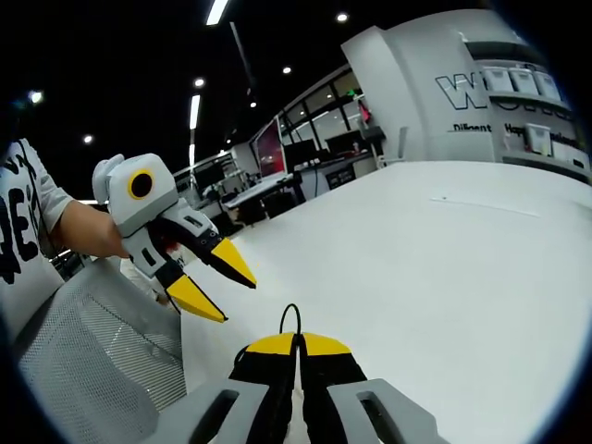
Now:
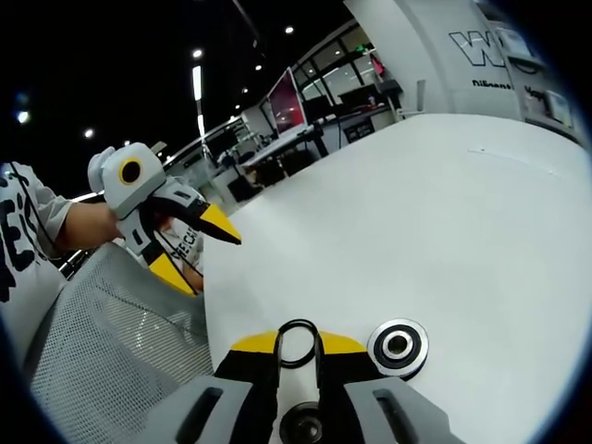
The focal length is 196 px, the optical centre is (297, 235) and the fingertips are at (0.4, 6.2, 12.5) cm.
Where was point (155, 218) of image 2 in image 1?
[161, 242]
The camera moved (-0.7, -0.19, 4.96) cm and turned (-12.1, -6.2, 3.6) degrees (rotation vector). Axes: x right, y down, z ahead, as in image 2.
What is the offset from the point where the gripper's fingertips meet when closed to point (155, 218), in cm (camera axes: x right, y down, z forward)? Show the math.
In image 1: (161, 242)
Lens distortion: too large to triangulate
Depth by eye ≈ 20.7 cm
Right of the camera ≈ -18.6 cm
Down from the camera ≈ -2.2 cm
Offset = (right, down, depth) - fingertips = (-18.6, -2.2, 20.7) - (0.4, 6.2, 12.5) = (-19.0, -8.4, 8.2) cm
If I closed now, would that point be between the fingertips? no
